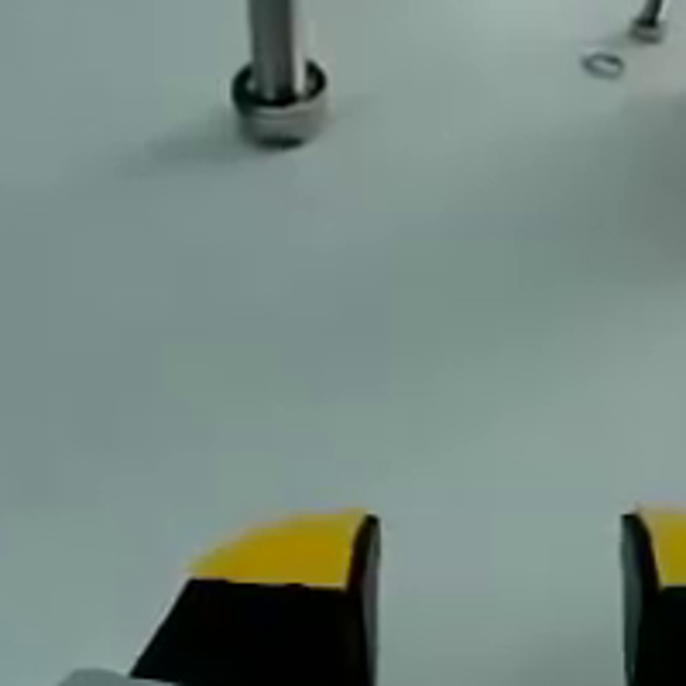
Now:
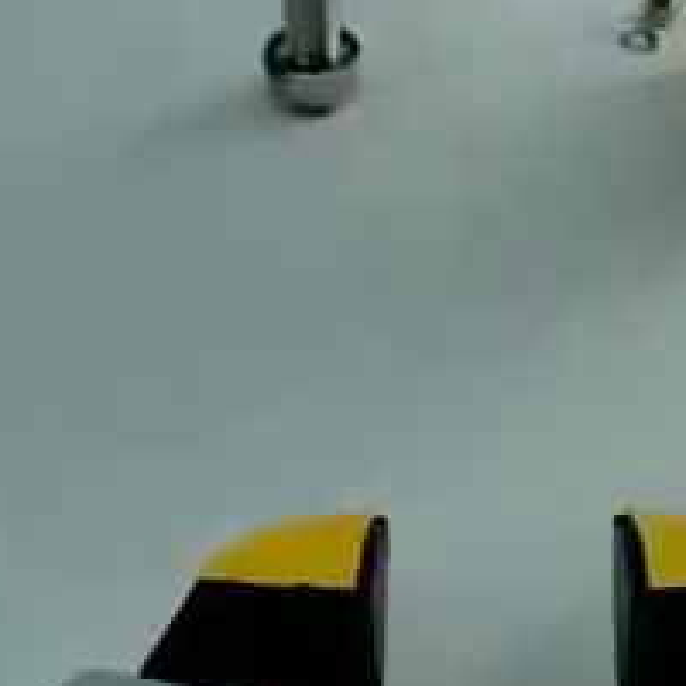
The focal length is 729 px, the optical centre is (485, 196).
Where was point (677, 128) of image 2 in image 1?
[651, 149]
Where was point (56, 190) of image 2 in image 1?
[36, 222]
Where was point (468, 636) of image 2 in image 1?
[456, 658]
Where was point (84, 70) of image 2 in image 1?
[61, 102]
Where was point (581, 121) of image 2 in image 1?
[555, 145]
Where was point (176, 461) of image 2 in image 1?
[161, 491]
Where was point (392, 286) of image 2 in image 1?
[371, 313]
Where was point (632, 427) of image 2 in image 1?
[614, 446]
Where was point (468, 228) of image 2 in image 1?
[445, 253]
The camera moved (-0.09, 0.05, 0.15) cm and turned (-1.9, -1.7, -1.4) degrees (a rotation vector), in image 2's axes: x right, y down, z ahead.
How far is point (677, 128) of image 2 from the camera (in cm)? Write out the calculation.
Match in image 1: (651, 149)
Lens distortion: small
With the camera's turn undone = (651, 149) rotated by (1.9, 1.7, 1.4) degrees = (676, 129)
Parallax in x = 676 - 677 = -1 px, too small to triangulate
Depth by eye ≈ 28.1 cm
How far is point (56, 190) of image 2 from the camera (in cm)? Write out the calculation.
Match in image 1: (36, 222)
Lens distortion: too large to triangulate
Depth by eye ≈ 21.6 cm
